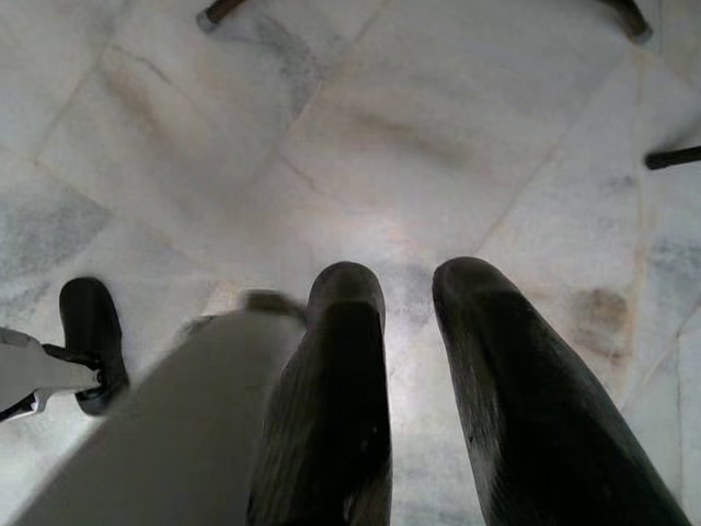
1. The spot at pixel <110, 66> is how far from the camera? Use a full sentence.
Looking through the camera, the spot at pixel <110, 66> is about 602 mm away.
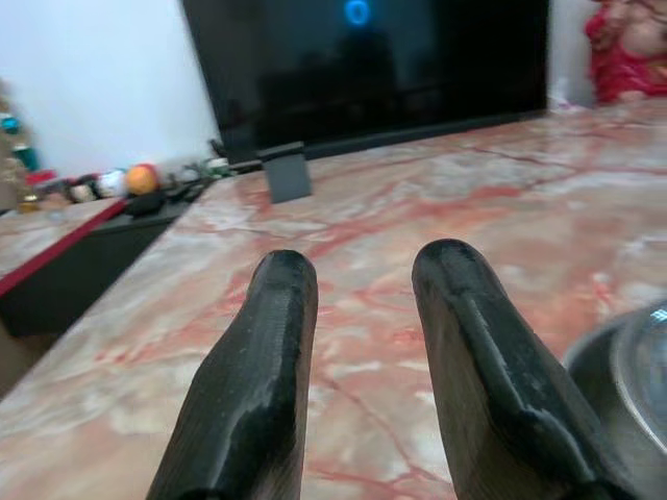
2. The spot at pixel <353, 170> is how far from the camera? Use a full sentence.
Looking through the camera, the spot at pixel <353, 170> is about 731 mm away.
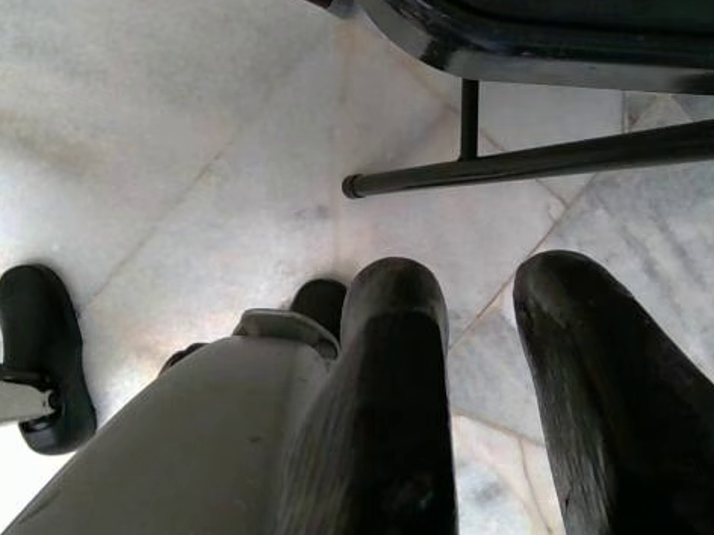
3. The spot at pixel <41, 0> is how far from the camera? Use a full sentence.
Looking through the camera, the spot at pixel <41, 0> is about 619 mm away.
